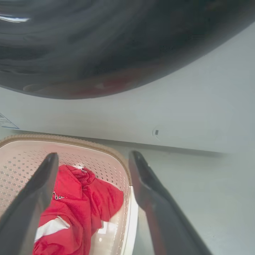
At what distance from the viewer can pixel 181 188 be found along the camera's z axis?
35.8 centimetres

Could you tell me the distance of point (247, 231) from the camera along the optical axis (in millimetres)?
301

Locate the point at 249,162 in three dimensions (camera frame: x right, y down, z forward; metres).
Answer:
(0.217, 0.065, 0.357)

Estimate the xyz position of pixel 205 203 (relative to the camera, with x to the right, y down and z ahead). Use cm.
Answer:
(13.8, 13.6, 33.6)

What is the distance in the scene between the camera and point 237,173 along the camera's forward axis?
0.351 m

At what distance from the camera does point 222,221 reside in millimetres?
315

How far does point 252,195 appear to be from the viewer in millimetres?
327

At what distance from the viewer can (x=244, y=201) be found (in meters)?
0.325

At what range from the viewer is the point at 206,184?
351 millimetres

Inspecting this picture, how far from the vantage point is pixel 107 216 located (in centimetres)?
29.3

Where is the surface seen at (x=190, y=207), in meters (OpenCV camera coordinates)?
(0.114, 0.147, 0.339)

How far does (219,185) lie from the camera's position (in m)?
0.347
